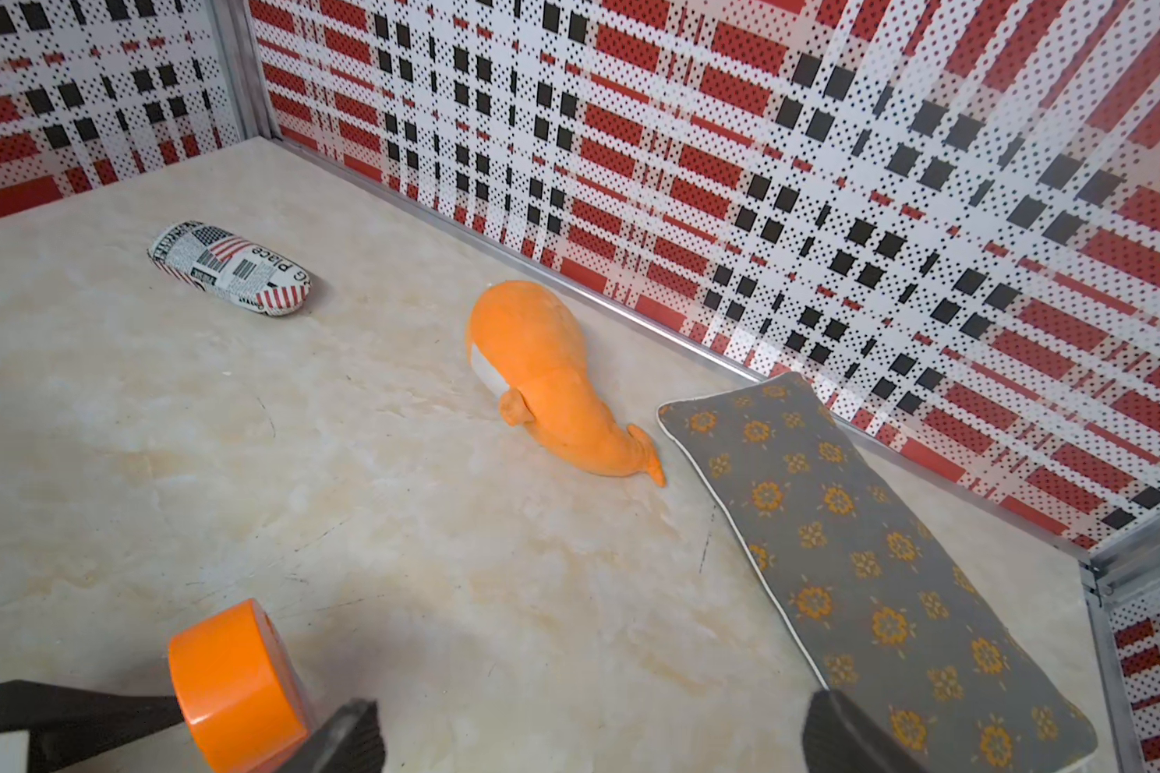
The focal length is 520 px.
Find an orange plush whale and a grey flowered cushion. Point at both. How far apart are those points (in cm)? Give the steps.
Orange plush whale: pixel (528, 348), depth ≈ 45.0 cm
Grey flowered cushion: pixel (891, 621), depth ≈ 37.9 cm
Difference in the image plane ≈ 33.4 cm
Depth difference = 45.0 − 37.9 = 7.1 cm
Straight-line distance = √(difference in the image plane² + depth difference²) = √(33.4² + 7.1²) = 34.1 cm
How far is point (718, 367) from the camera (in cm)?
64.5
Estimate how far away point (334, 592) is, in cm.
36.8
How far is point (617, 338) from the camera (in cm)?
61.2
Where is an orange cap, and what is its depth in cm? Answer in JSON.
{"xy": [236, 683], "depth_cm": 21.0}
